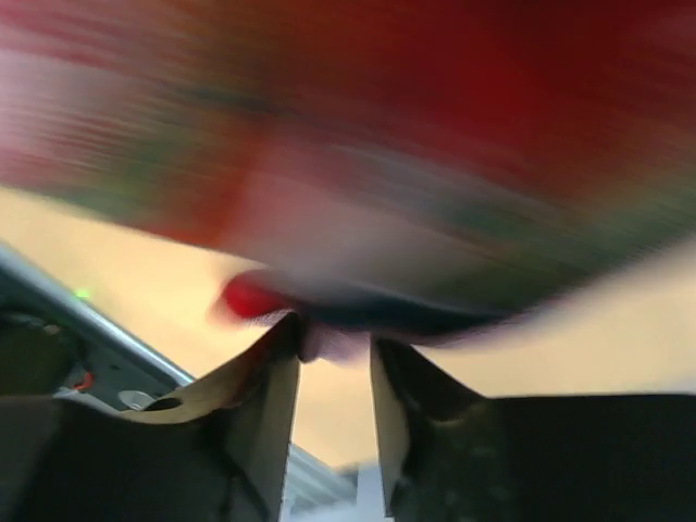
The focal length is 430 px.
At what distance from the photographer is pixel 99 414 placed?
0.038 m

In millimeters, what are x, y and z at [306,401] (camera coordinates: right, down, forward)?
(-35, 109, 340)

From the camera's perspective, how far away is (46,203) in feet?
0.770

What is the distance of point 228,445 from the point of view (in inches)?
2.49

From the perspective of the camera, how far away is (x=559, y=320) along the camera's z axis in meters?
0.253

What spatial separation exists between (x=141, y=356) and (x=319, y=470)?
0.666ft

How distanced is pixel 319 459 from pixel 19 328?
26.7 centimetres

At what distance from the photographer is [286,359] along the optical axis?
4.49 inches

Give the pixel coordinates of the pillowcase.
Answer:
[435,131]

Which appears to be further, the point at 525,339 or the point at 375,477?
the point at 375,477

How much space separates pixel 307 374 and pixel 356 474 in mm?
168

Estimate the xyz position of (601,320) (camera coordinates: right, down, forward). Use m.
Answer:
(0.147, 0.033, 0.249)

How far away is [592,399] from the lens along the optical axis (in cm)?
3.4

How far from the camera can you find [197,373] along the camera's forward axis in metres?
0.332

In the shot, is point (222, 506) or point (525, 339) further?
point (525, 339)

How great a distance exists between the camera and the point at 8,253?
0.266 m

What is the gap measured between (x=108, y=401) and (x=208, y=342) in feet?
0.472
